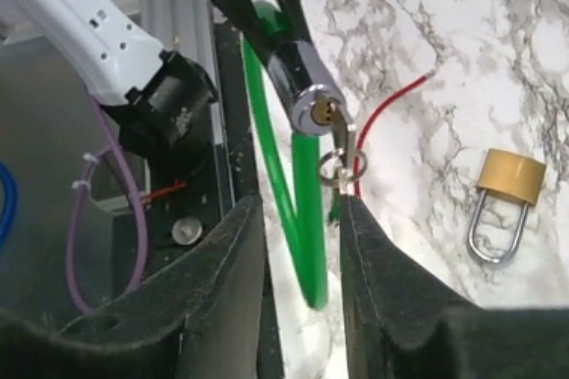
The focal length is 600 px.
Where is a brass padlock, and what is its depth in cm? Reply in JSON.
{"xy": [510, 175], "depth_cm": 56.4}
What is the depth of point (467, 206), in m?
0.571
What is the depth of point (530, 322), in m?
0.035
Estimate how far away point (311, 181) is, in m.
0.247
